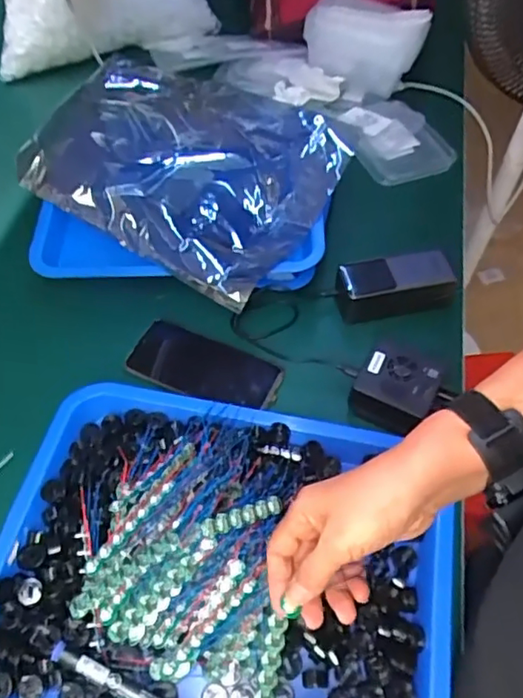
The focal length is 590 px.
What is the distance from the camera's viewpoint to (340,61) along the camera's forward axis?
32.91 inches

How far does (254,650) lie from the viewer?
46.4 centimetres

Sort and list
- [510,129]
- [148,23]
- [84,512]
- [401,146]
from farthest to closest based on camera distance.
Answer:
[148,23] → [510,129] → [401,146] → [84,512]

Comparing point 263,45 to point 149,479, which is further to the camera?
point 263,45

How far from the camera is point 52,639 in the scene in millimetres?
465

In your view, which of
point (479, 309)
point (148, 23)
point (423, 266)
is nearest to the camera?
point (423, 266)

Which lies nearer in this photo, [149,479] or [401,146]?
[149,479]

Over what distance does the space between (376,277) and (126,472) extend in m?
0.347

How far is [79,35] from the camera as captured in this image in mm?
849

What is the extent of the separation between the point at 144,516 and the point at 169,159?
379 mm

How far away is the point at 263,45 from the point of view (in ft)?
2.828

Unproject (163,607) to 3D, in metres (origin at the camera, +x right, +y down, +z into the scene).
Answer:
(-0.077, 0.201, 0.458)

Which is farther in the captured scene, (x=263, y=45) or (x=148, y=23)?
(x=148, y=23)

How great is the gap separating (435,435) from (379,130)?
60.9 centimetres

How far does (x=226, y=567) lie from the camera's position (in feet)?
1.572

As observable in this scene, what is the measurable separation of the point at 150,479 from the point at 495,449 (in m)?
0.281

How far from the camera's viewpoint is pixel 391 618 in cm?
48.3

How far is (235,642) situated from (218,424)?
0.639 ft

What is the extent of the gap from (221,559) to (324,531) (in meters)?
0.130

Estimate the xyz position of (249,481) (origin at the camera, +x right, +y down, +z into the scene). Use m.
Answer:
(-0.012, 0.124, 0.552)

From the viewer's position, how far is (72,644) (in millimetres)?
463

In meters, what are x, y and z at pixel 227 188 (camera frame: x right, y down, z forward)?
(-0.040, -0.187, 0.682)

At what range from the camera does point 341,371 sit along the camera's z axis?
0.629m
